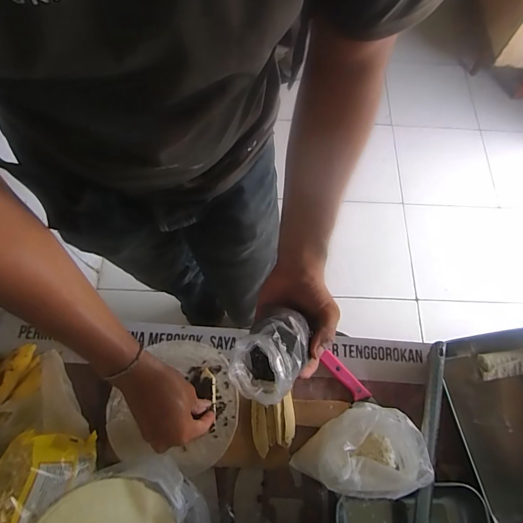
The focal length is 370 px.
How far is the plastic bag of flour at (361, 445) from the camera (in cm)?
47.3
